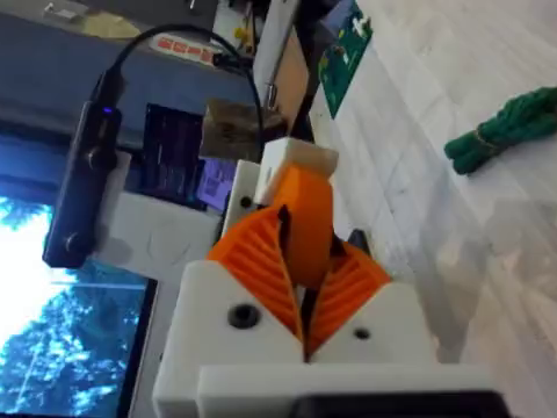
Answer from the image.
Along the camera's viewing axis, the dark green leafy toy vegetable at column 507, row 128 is 0.289 m out.
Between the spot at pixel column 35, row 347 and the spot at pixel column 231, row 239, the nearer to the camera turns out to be the spot at pixel column 231, row 239.
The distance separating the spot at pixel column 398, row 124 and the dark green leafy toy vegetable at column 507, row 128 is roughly 0.211 m.
